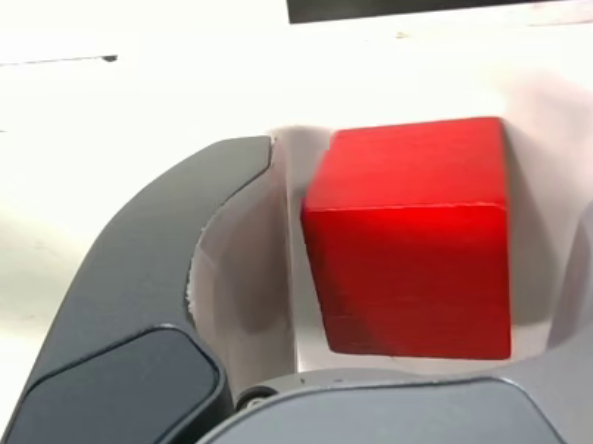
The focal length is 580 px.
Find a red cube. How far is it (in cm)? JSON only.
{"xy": [409, 235], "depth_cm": 11.1}
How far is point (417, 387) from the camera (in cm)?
6.1
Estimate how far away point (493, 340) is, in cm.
11.8
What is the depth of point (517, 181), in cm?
14.1
